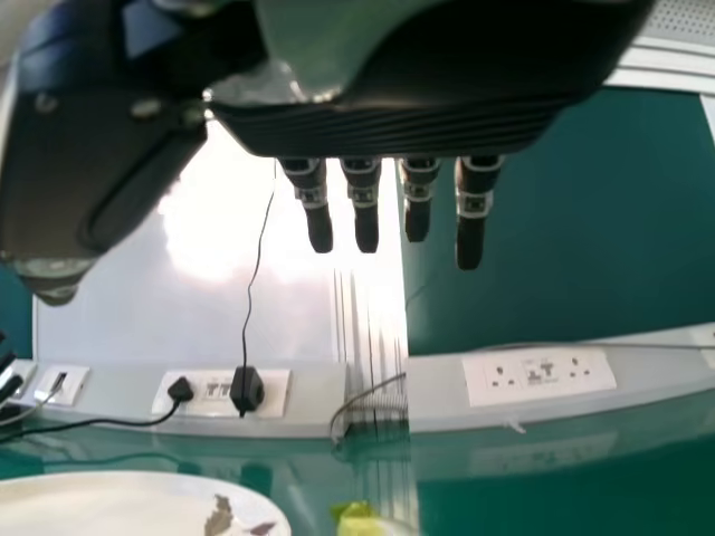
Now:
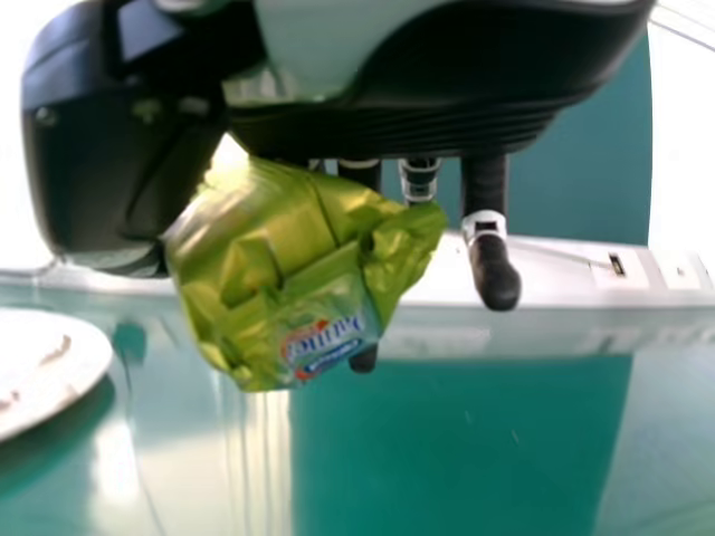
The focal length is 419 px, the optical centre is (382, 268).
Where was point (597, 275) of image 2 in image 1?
[707, 356]
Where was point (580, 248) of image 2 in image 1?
[688, 335]
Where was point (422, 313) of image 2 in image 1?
[547, 426]
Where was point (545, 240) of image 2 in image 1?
[650, 331]
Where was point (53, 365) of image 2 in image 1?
[219, 530]
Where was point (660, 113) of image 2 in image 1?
out of view
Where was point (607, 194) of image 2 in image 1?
[698, 273]
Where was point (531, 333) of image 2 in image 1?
[659, 431]
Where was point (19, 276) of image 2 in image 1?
[134, 420]
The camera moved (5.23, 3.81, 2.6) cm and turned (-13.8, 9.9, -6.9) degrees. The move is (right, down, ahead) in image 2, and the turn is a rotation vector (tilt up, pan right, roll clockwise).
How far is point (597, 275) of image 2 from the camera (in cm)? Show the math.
Same point in image 1: (707, 356)
Lens distortion: too large to triangulate
Estimated depth ≈ 60.8 cm
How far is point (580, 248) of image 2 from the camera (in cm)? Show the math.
Same point in image 1: (688, 335)
Lens distortion: too large to triangulate
Estimated depth ≈ 63.8 cm
